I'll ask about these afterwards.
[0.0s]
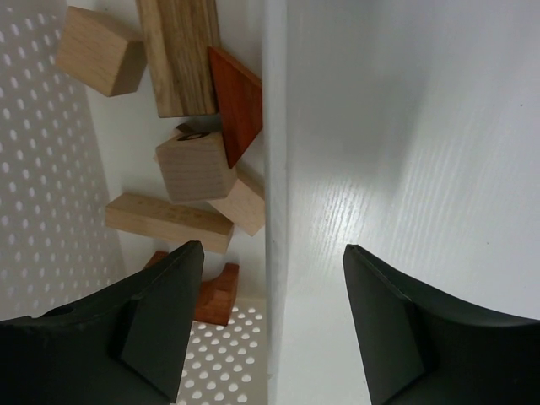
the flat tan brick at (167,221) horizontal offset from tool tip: left: 6 cm
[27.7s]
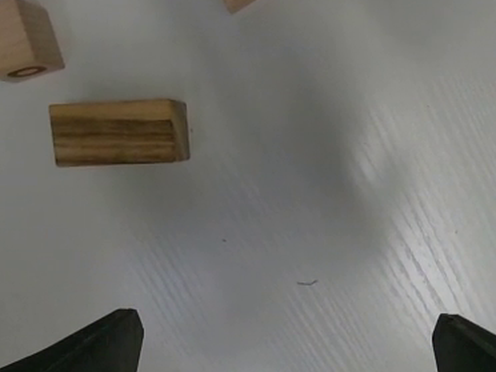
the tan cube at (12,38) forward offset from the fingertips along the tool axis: 15 cm
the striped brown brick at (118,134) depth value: 25 cm
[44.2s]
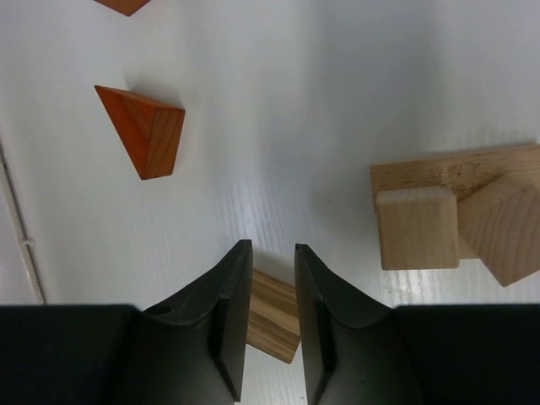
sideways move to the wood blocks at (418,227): right: 6 cm
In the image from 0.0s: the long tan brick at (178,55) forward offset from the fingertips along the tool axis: 7 cm
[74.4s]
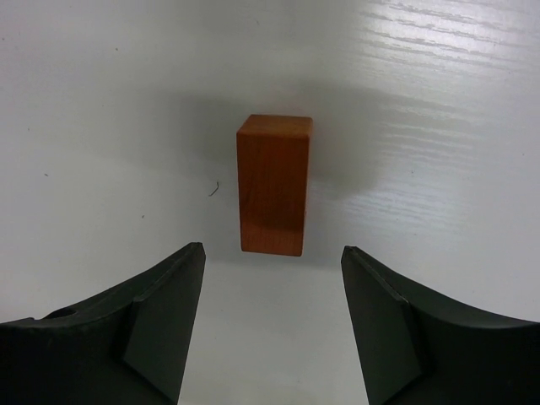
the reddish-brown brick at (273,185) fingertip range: 3 cm
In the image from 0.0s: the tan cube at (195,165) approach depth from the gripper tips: 4 cm
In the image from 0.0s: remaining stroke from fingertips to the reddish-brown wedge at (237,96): 6 cm
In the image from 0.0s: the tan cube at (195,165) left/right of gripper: left
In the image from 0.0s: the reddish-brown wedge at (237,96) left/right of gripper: left
